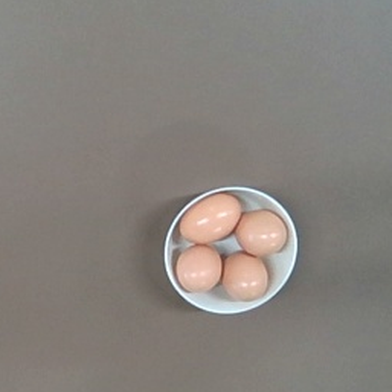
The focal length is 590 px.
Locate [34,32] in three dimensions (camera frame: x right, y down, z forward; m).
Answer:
(-0.142, -0.143, 0.517)

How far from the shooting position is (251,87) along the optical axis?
1.834ft

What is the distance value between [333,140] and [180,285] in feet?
0.636

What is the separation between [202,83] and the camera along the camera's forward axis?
551mm

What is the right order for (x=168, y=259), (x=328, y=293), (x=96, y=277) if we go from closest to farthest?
(x=168, y=259) < (x=96, y=277) < (x=328, y=293)

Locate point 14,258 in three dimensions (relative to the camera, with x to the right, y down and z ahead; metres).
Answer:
(-0.177, 0.060, 0.556)

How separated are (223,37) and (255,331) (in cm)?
28.7

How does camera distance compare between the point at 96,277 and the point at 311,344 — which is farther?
the point at 311,344

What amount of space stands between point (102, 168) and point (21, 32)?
139mm

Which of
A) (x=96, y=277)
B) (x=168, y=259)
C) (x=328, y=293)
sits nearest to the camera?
(x=168, y=259)

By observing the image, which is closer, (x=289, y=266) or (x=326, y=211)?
(x=289, y=266)

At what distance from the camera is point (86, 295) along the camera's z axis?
57.6 cm

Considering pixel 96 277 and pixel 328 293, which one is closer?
pixel 96 277

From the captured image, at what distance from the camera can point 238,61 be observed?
55.2cm

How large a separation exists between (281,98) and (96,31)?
0.176 meters

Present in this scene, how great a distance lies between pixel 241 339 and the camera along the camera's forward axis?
0.612m

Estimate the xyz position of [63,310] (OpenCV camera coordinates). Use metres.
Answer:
(-0.133, 0.115, 0.576)

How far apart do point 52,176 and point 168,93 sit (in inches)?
5.10

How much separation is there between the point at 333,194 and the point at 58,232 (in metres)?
0.264

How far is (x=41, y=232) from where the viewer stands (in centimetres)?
55.5

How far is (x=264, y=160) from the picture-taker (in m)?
0.575

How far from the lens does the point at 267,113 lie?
1.859ft

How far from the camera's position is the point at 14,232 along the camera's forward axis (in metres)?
0.551
